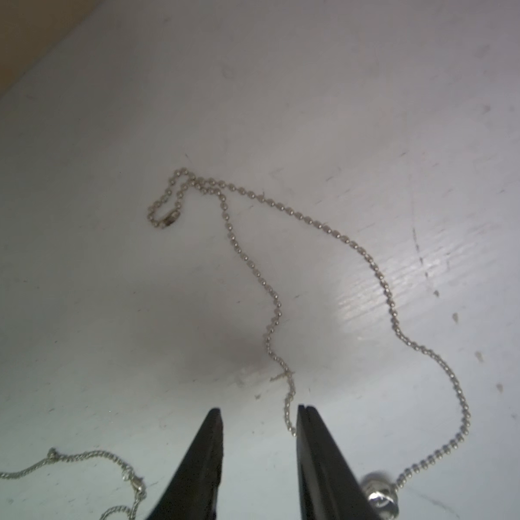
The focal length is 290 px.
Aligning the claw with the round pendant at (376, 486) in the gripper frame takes 5 centimetres right and 5 centimetres down.
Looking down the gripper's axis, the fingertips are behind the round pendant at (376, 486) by 1 centimetre.
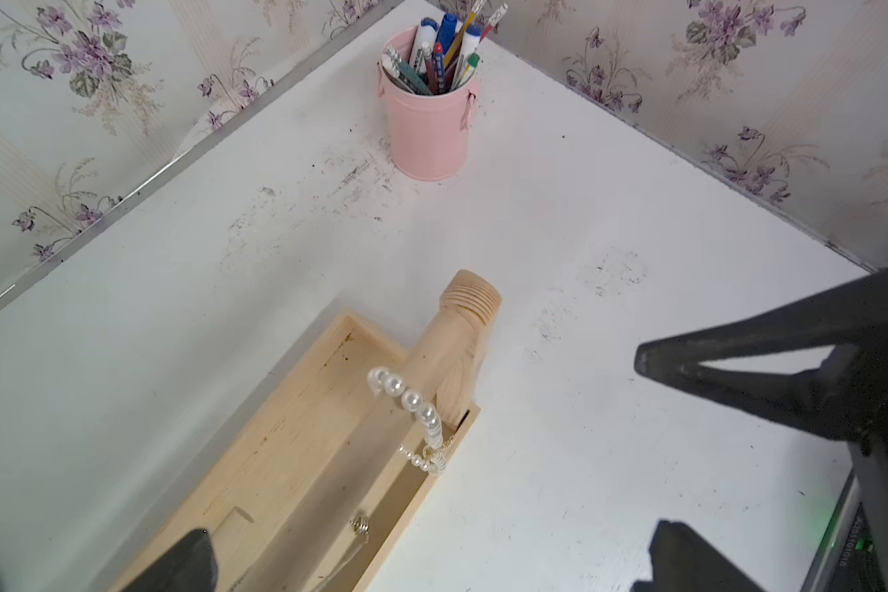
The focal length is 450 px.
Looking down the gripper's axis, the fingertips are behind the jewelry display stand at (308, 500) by 5 centimetres.
